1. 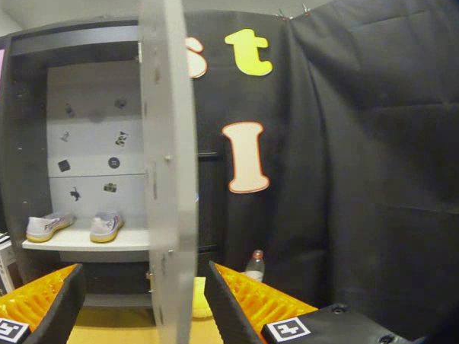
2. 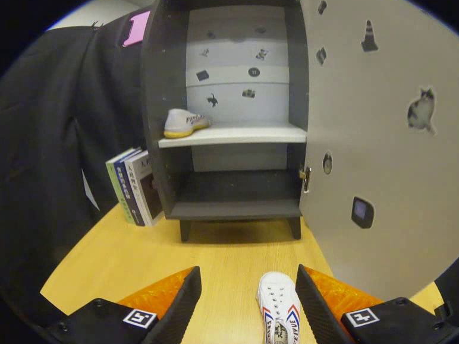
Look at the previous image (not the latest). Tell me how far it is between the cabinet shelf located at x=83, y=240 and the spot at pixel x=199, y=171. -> They're about 52.2 cm apart.
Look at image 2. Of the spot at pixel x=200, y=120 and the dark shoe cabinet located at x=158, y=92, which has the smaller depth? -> The dark shoe cabinet located at x=158, y=92 sits closer.
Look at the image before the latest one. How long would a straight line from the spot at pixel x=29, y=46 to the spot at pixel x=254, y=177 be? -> My estimate is 90.2 cm.
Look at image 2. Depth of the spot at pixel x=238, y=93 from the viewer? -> It's roughly 61.6 cm from the lens.
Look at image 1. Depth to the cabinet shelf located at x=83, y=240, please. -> The camera is 51.3 cm from the cabinet shelf located at x=83, y=240.
